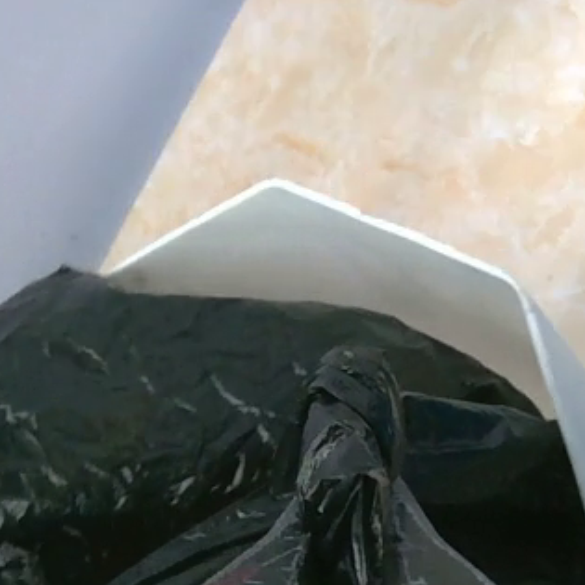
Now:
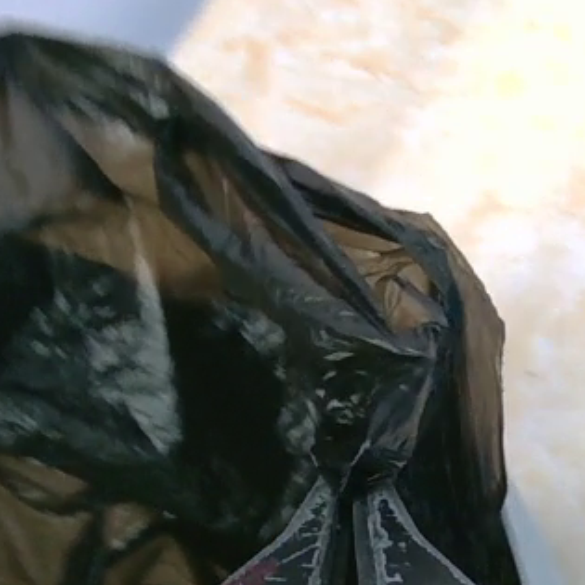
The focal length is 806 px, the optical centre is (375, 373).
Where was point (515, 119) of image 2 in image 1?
out of view
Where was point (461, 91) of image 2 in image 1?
out of view
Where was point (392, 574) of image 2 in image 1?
on the gripper
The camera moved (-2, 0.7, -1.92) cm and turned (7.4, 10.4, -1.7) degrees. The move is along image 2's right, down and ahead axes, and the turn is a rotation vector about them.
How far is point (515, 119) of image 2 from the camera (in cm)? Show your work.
Same point in image 1: out of view, so can't triangulate
Depth by eye ≈ 57.1 cm
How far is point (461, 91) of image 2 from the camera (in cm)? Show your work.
Same point in image 1: out of view, so can't triangulate
Depth by eye ≈ 59.8 cm
